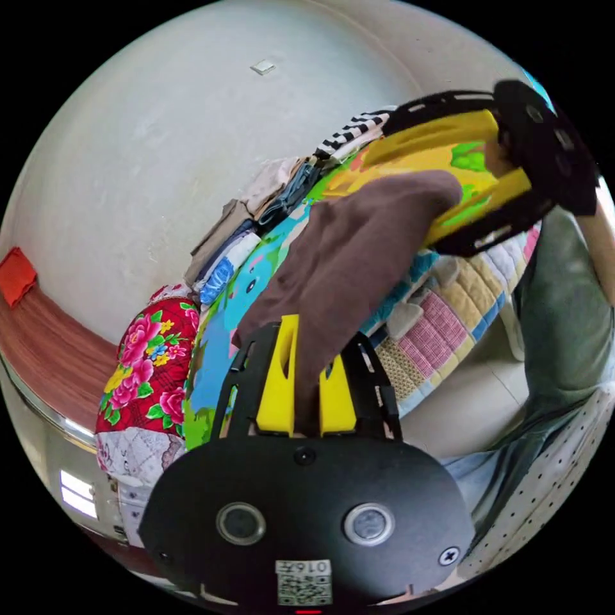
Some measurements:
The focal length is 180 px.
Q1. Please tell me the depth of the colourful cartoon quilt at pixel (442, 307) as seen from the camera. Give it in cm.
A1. 20.9 cm

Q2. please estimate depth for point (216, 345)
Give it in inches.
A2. 23.1 in

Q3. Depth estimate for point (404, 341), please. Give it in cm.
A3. 22.7 cm

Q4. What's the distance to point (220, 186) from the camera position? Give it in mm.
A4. 947 mm

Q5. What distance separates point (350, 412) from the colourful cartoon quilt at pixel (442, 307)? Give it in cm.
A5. 22.6 cm

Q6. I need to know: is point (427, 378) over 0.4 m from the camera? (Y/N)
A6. N

